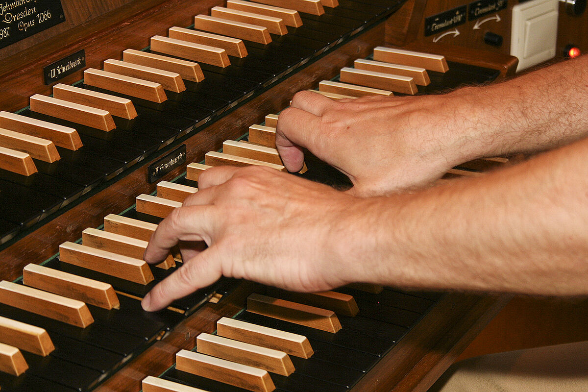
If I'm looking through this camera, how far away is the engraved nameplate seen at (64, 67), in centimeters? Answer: 112
